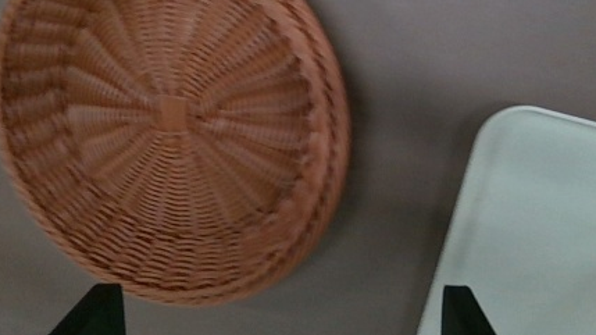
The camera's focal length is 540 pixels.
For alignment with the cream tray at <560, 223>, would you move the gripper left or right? right
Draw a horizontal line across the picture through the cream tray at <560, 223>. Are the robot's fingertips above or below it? below
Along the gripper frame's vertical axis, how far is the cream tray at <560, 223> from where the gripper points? down by 0.061 m
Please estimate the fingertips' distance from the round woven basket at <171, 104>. about 0.302 m
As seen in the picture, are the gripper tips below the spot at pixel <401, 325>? no
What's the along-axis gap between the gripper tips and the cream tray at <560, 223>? about 0.219 m
